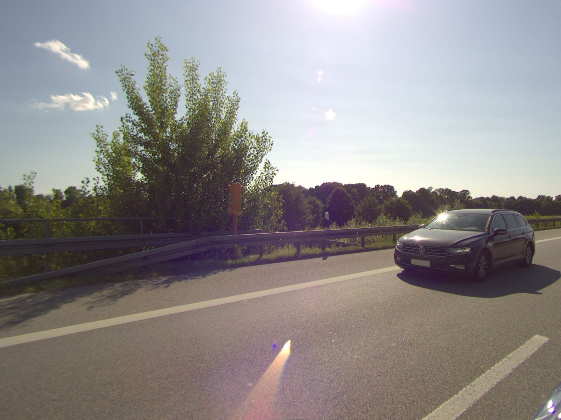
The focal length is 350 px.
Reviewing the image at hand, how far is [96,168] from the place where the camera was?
11.3 m

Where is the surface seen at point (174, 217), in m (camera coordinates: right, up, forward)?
(-2.91, -0.20, 9.75)

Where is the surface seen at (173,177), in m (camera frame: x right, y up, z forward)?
(-2.92, 0.85, 9.64)

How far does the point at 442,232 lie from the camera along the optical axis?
7.49 meters

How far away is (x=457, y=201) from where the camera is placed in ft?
94.9

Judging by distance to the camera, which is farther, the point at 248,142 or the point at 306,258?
the point at 248,142

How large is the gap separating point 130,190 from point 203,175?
236cm

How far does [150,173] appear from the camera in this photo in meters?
9.67

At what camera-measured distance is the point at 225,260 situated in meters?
9.52

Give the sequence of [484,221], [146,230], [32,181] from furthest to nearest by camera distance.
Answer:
[146,230] > [484,221] > [32,181]

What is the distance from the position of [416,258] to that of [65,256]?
8.00 metres

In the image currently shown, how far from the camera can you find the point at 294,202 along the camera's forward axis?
73.1m

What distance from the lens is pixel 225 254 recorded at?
1016 cm

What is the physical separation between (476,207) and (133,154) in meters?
9.93

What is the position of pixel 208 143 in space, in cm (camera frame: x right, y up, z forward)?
(-241, 216, 1184)

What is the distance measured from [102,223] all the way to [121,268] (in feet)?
8.65

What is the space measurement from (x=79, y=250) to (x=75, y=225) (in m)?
2.51

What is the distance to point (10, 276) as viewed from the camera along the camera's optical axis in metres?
7.32

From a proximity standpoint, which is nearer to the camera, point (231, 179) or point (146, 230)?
point (146, 230)

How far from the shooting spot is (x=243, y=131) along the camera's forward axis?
38.2 feet

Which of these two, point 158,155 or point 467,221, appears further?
point 158,155

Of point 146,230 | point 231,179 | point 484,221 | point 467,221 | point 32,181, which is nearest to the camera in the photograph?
point 32,181

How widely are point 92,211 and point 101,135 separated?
2.53 metres
